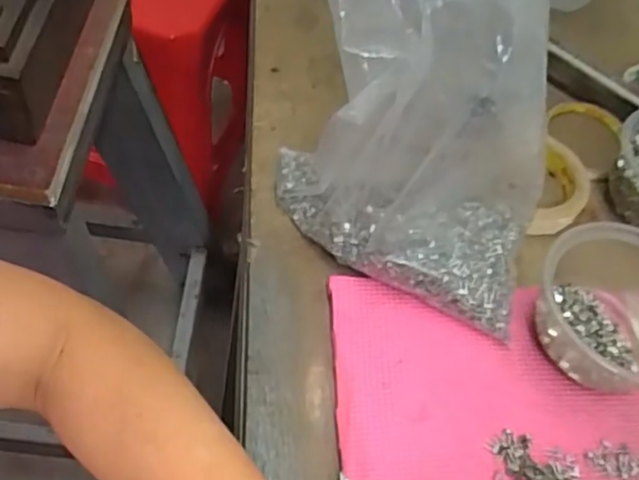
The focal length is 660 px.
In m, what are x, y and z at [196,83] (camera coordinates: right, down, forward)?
(-0.199, -0.251, 1.051)

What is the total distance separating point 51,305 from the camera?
33.9cm

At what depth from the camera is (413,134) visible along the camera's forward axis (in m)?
0.459

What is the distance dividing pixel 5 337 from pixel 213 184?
921 millimetres

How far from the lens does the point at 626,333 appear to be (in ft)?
1.588

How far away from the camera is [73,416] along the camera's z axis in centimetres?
33.1

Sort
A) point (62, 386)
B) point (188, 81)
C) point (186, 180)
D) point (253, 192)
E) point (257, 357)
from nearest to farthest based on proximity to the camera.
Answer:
point (62, 386), point (257, 357), point (253, 192), point (186, 180), point (188, 81)

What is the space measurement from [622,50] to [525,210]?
328 mm

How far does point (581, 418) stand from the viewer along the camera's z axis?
1.453 ft

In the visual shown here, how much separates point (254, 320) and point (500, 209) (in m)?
0.195

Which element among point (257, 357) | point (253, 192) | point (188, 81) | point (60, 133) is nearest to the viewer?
point (257, 357)

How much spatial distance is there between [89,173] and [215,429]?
97.3cm

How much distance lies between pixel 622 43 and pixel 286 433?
21.91 inches

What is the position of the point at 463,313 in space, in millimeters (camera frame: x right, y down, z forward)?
(97, 50, 459)

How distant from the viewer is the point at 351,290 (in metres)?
0.468

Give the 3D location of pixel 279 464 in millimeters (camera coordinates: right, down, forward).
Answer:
(-25, 138, 402)

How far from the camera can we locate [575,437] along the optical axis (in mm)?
436

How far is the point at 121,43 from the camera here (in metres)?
0.707

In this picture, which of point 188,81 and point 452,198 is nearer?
point 452,198

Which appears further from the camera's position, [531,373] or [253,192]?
[253,192]

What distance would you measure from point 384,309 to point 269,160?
155 mm

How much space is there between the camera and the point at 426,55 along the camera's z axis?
402 millimetres

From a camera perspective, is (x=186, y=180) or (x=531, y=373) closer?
(x=531, y=373)
